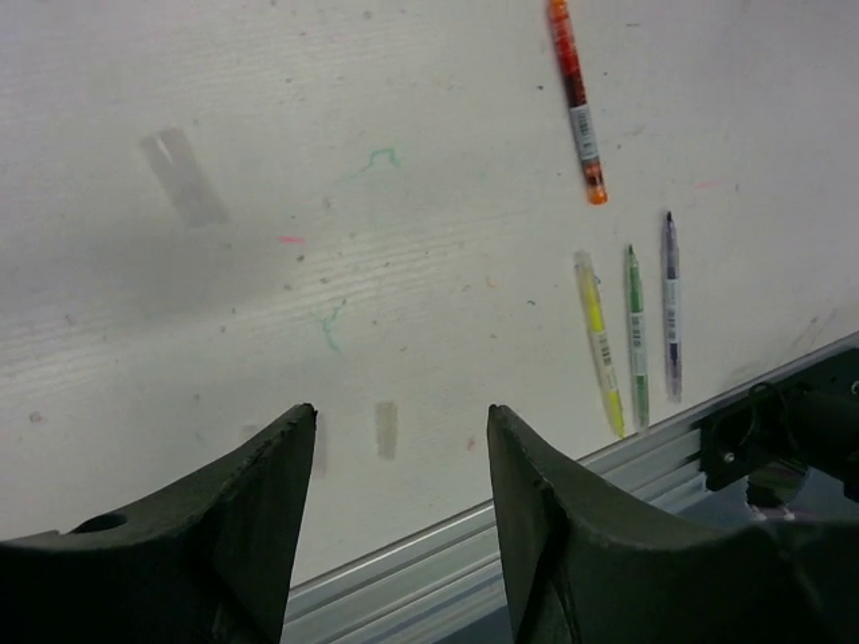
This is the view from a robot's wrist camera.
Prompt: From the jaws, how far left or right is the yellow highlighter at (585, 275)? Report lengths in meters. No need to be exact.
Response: 0.10 m to the right

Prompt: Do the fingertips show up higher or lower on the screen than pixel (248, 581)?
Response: higher

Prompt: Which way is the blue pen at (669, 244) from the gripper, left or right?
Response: right

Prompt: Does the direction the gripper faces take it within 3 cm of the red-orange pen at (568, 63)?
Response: no

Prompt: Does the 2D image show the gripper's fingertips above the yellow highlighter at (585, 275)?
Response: no

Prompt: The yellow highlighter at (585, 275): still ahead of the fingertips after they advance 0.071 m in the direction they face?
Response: yes

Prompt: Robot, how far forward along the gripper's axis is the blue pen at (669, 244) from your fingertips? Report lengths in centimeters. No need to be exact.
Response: 19 cm

